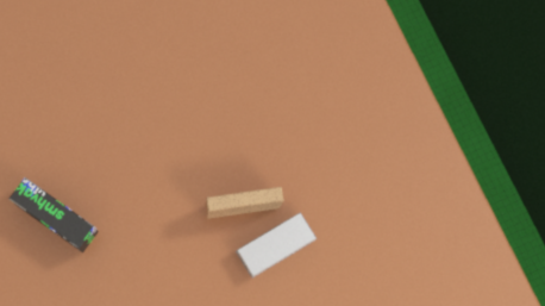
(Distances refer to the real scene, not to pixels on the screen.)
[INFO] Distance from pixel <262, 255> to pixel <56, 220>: 14.2 cm
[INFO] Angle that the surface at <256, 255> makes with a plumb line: 90 deg
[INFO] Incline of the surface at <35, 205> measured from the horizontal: 0 deg
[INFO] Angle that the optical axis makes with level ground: 75 deg
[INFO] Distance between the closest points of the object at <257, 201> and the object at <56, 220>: 7.7 cm
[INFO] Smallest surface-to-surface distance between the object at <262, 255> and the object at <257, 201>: 1.1 cm
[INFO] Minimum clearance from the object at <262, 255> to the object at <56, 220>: 9.7 cm
